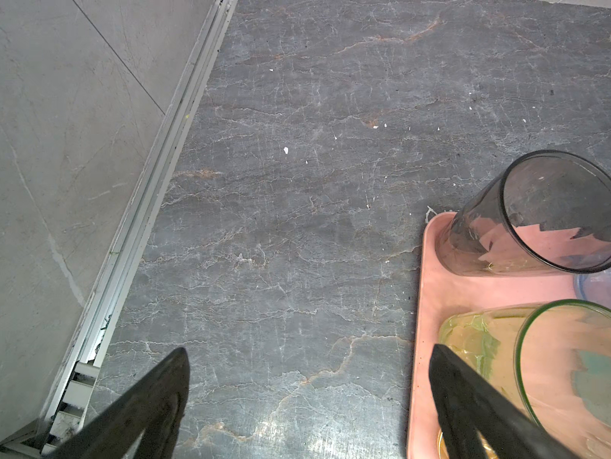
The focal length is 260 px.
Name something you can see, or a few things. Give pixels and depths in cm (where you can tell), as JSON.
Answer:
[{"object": "aluminium rail", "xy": [150, 207], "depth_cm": 35.1}, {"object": "smoky grey glass", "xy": [539, 214]}]

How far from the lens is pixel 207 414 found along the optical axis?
0.282 metres

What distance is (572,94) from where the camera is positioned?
0.349 m

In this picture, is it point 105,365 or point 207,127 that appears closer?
point 105,365

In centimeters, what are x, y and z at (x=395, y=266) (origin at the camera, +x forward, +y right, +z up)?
(30.7, 10.7, -4.1)

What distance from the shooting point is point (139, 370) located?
0.977 ft

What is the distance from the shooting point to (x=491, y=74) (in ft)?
1.197

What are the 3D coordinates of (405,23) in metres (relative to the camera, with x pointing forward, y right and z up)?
(0.399, 0.162, 0.312)

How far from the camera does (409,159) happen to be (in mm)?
340

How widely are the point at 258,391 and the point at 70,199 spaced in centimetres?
30.9

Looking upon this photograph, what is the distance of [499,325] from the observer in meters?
0.183

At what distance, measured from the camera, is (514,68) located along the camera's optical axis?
36.6 centimetres

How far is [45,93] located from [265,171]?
0.239 metres

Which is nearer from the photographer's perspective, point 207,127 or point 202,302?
point 202,302

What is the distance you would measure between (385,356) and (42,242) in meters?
0.404

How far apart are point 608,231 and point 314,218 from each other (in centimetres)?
25.0

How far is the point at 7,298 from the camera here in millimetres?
279

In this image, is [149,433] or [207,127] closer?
[149,433]
